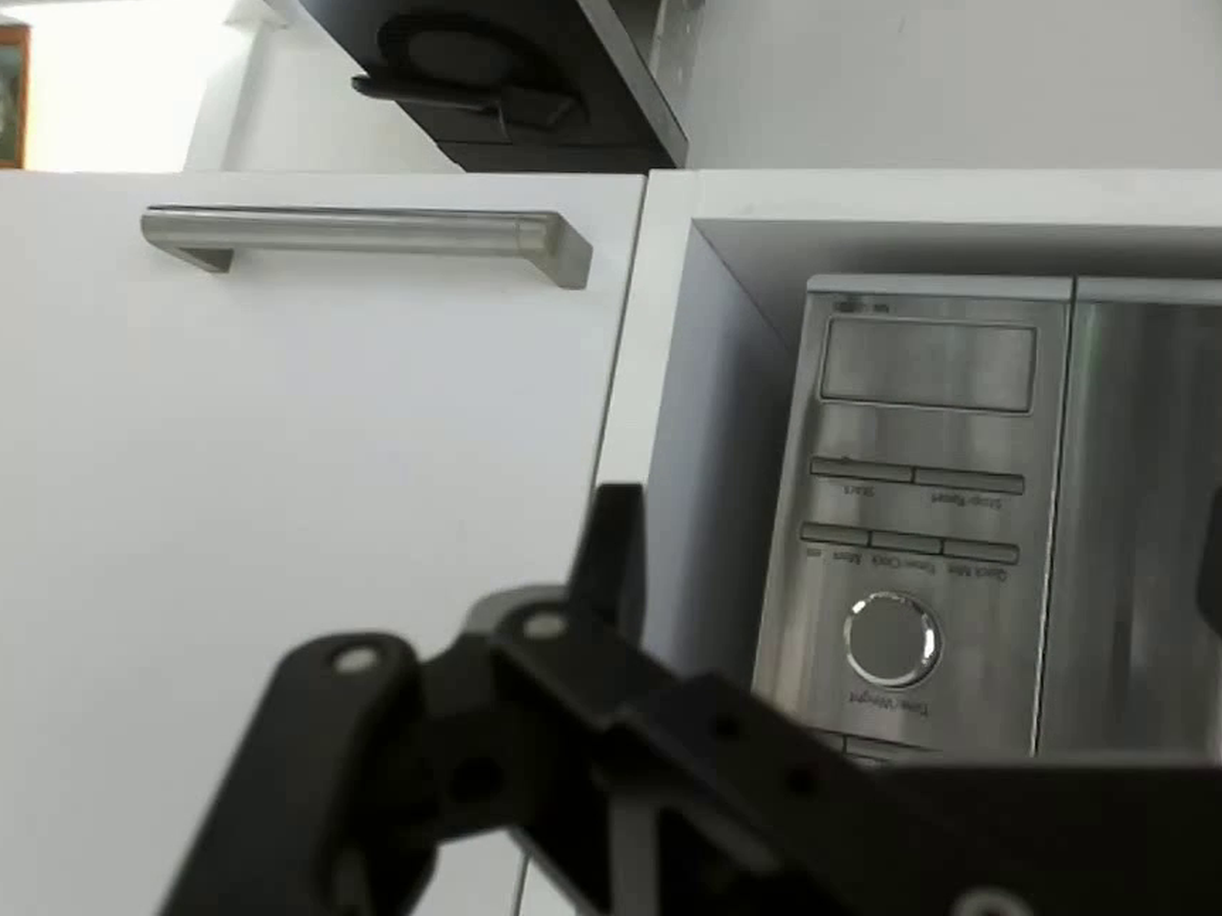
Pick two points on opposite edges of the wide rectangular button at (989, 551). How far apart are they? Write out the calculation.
Physical size ≈ 2.3 cm
Opposite edges: (943, 547), (1019, 554)
Size in pixels = sqrt((1019 - 943)^2 + (554 - 547)^2) = 76 px
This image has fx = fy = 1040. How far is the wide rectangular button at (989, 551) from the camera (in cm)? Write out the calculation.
Distance from the camera = focal length * physical size / size in pixels = 1040 * 2.3 / 76 = 31.5 cm
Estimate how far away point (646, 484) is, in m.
0.344
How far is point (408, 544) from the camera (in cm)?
36.5
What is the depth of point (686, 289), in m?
0.364
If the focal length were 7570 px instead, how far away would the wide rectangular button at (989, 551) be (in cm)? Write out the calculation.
Distance from the camera = focal length * physical size / size in pixels = 7570 * 2.3 / 76 = 229.1 cm
